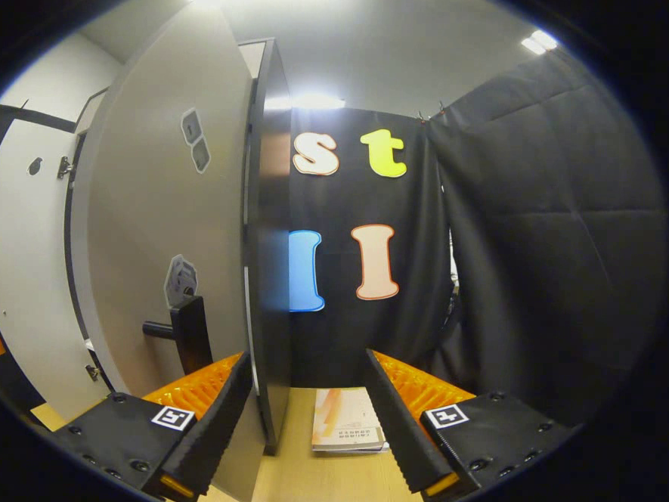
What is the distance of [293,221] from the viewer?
0.821 m

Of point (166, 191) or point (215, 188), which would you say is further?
point (215, 188)

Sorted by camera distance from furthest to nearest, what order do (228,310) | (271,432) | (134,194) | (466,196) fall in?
(466,196)
(271,432)
(228,310)
(134,194)

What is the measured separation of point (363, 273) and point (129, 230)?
82.3cm

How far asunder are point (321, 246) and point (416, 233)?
0.388 metres

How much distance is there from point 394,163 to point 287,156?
0.562 metres

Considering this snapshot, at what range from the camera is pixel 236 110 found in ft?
0.788

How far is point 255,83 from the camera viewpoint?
0.282 m

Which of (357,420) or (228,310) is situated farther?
(357,420)

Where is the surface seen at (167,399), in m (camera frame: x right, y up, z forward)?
(-0.072, -0.077, 0.069)

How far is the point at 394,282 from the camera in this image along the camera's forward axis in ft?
2.965

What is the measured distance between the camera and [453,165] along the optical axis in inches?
32.37

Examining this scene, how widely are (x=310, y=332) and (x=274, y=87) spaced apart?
84.5 cm

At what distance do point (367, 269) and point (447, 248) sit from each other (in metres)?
0.353

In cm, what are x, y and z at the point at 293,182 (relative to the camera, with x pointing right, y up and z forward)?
(-14.3, 28.0, 82.9)

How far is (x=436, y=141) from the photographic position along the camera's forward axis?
0.908 metres

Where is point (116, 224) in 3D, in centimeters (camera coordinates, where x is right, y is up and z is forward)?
(-11.3, 1.7, 8.7)

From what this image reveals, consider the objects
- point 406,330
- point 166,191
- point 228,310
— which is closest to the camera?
point 166,191

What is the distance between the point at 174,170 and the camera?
0.459 ft

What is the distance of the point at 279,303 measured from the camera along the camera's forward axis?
1.577 ft

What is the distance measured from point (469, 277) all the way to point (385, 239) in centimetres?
35.8

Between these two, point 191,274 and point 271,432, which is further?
point 271,432

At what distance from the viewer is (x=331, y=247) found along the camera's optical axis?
86.7cm
